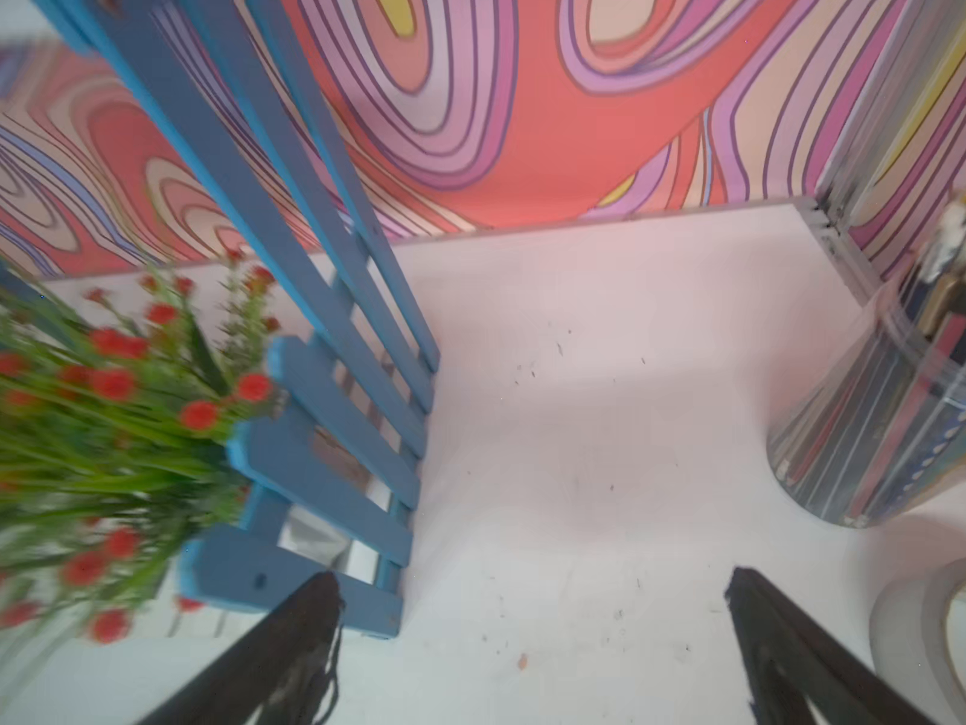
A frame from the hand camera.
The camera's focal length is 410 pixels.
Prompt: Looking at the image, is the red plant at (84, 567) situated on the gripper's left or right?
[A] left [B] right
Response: A

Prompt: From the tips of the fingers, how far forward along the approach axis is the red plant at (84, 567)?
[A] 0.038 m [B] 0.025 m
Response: A

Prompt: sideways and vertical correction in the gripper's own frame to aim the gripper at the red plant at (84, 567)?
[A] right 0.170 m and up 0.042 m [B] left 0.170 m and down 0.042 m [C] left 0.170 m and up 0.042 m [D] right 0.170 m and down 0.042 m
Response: B

